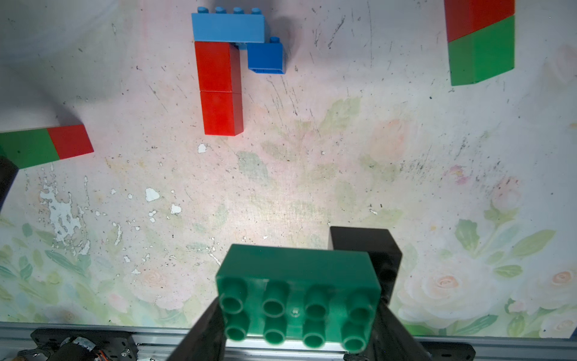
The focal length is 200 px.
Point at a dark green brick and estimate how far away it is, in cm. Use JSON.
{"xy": [481, 53], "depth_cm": 17.4}
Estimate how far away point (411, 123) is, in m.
0.226
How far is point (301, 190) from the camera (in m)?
0.263
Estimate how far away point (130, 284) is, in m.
0.340
